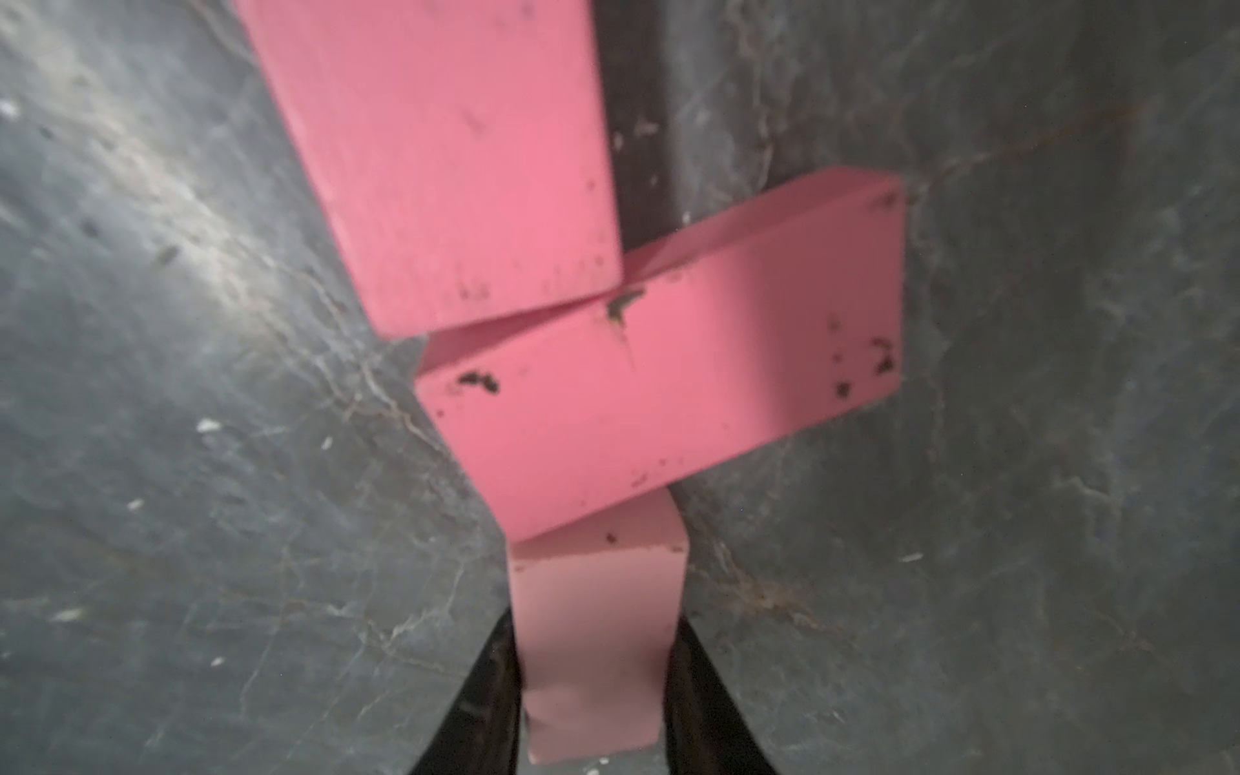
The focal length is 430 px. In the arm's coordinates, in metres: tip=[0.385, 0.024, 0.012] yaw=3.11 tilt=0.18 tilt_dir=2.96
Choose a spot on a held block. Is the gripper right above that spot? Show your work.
Held block: at (597, 604)
Where the gripper would land: (600, 636)
Gap right in the image ≈ -0.003 m
Gap up in the image ≈ 0.025 m
Image right, in the arm's axes = (cos(yaw), sin(yaw)) = (cos(3.11), sin(3.11)) = (-1.000, 0.032)
Image up, in the arm's axes = (-sin(yaw), cos(yaw)) = (-0.032, -1.000)
Move = gap right × image right + gap up × image up = -0.003 × (-1.000, 0.032) + 0.025 × (-0.032, -1.000) = (0.002, -0.025) m
New position = tip + move = (0.385, 0.024) + (0.002, -0.025) = (0.387, -0.001) m
Length of the move = √(0.002² + (-0.025)²) = 0.025 m
Lined up (within 0.02 m)? 0.025 ≥ 0.02, so no
